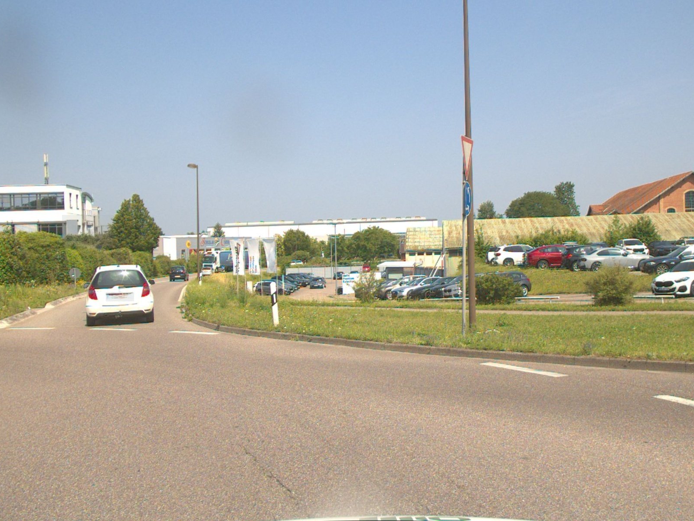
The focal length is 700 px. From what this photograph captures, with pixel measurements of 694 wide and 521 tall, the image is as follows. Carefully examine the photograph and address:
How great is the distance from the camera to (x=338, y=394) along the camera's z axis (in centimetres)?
833

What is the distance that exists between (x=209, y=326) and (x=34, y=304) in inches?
551

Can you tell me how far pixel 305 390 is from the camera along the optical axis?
28.1ft

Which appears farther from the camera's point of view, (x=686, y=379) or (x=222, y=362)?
(x=222, y=362)

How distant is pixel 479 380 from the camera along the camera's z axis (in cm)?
889

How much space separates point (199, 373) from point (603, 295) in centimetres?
1655

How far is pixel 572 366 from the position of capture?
32.4 feet

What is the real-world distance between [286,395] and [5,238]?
4353cm

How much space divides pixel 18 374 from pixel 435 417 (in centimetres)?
715

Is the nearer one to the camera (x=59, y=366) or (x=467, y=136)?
(x=59, y=366)

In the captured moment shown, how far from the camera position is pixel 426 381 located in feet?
29.6

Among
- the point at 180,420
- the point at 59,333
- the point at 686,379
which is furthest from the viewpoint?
the point at 59,333

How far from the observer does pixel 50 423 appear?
7.23 m

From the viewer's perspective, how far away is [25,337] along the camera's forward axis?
56.3 ft

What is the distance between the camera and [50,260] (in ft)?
174

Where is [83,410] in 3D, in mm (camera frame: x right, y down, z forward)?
(-2869, 1554, 7788)

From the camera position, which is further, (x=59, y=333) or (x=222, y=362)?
(x=59, y=333)

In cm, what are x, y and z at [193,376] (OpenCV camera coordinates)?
(-215, 154, 994)

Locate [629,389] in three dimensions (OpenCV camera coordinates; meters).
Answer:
(3.28, 1.42, 8.00)

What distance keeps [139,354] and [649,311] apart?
1352cm

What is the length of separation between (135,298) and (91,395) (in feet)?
33.6

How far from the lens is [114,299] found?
18751 mm

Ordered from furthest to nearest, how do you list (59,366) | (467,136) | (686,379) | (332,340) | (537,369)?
(332,340)
(467,136)
(59,366)
(537,369)
(686,379)
